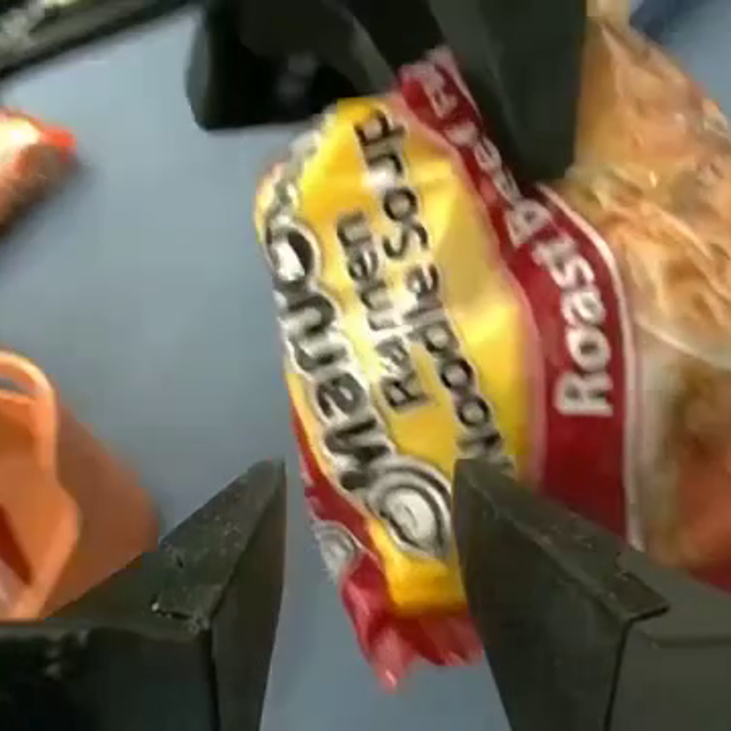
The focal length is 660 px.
<question>Shift the hand to face the roast beef ramen packet near 604,331: how much over and up or down?</question>
<answer>Right 36 mm; up 26 mm</answer>
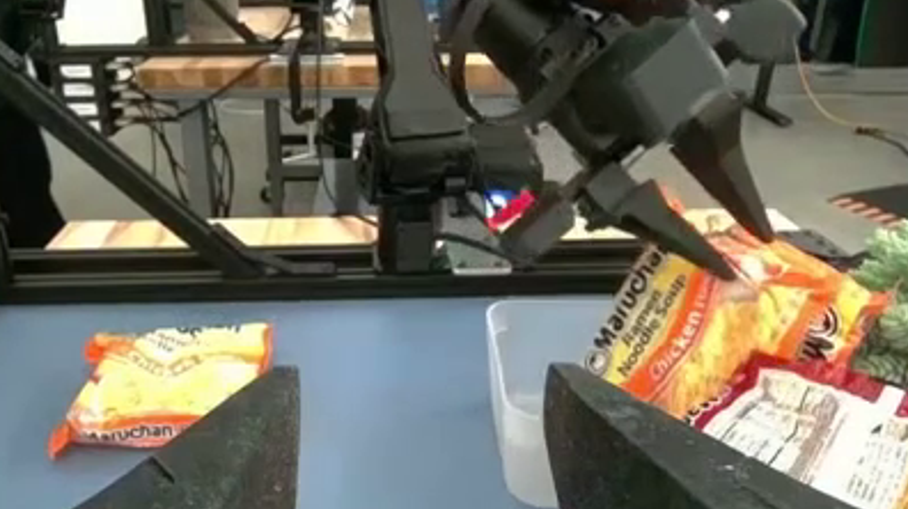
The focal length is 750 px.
<question>Shift the hand to face the packet near 881,450: how much over and up or down?</question>
<answer>Right 192 mm; down 110 mm</answer>
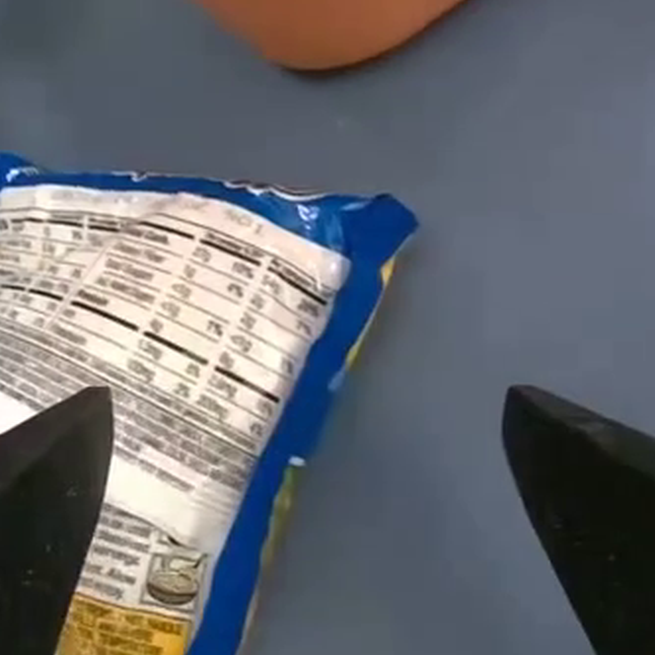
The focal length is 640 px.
<question>Shift the hand to face the packet near 180,289: how much over and up or down?</question>
<answer>Left 27 mm; up 14 mm</answer>
